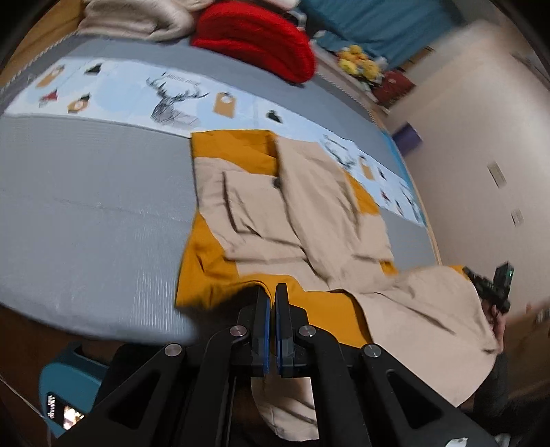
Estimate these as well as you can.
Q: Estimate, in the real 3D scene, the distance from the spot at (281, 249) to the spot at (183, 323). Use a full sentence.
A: Between the spot at (281, 249) and the spot at (183, 323), the distance is 7.5 inches.
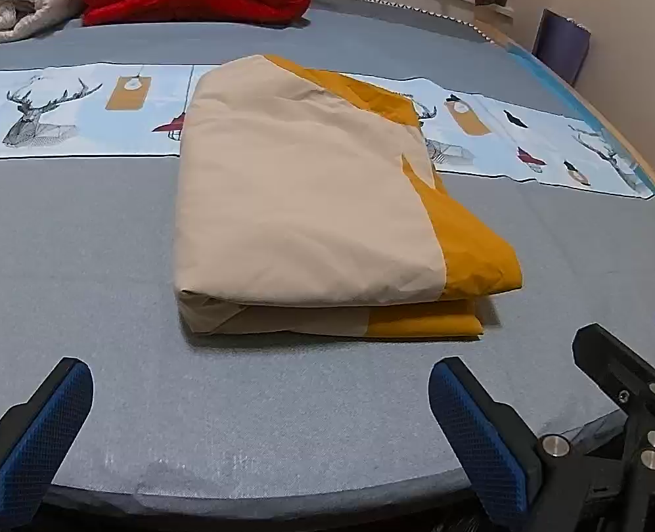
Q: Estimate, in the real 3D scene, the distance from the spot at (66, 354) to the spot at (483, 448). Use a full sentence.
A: Between the spot at (66, 354) and the spot at (483, 448), the distance is 11.8 inches.
